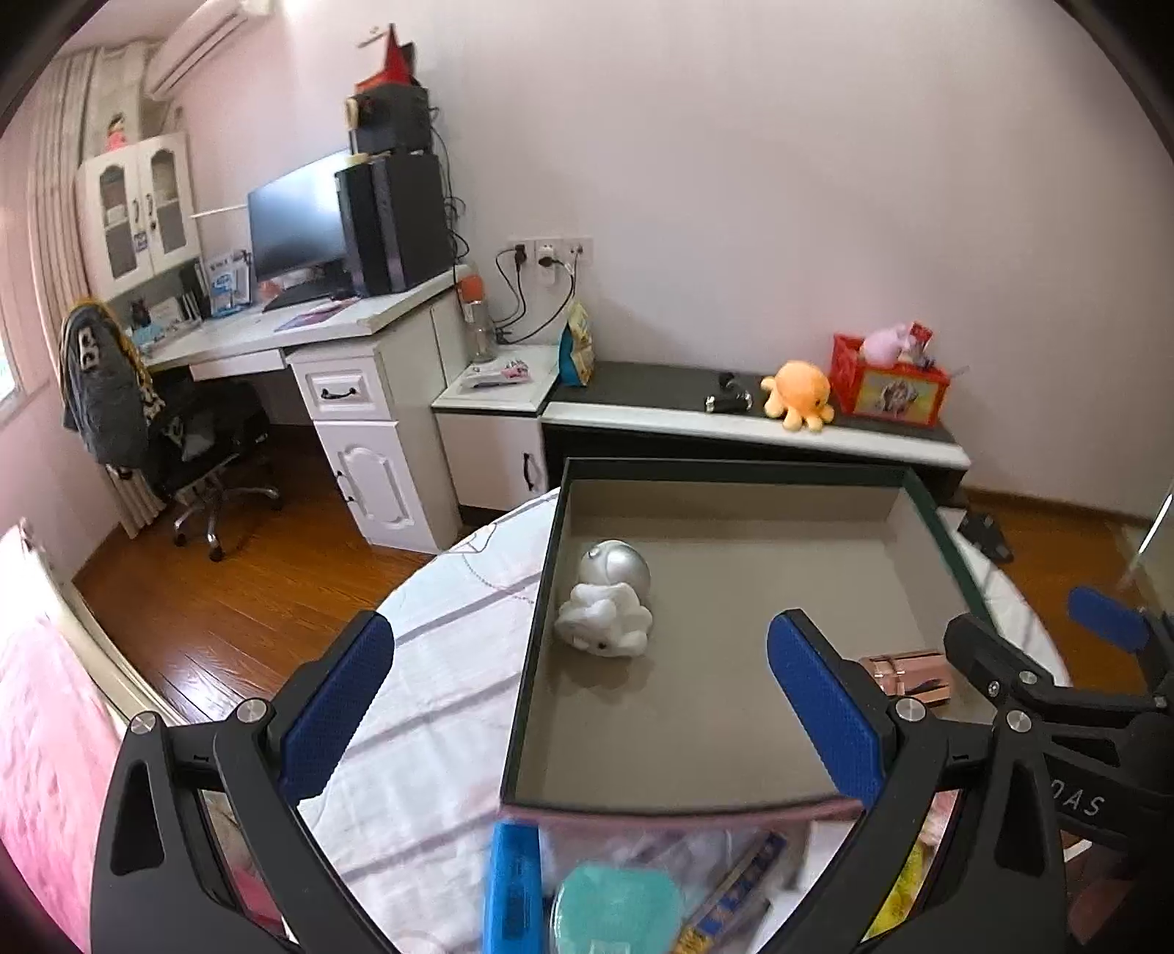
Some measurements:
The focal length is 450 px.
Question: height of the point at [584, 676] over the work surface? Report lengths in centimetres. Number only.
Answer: 0.0

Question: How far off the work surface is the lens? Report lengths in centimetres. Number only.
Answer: 24.2

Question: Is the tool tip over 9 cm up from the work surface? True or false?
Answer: true

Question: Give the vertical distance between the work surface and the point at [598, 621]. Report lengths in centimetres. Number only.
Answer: 4.1

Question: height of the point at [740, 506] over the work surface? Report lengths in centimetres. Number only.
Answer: 1.7

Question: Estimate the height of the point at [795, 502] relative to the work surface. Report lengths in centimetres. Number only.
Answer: 2.2

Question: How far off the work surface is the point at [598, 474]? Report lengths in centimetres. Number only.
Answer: 4.3

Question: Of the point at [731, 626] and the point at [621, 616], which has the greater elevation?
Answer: point at [621, 616]

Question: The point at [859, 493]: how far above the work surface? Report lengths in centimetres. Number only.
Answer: 3.2

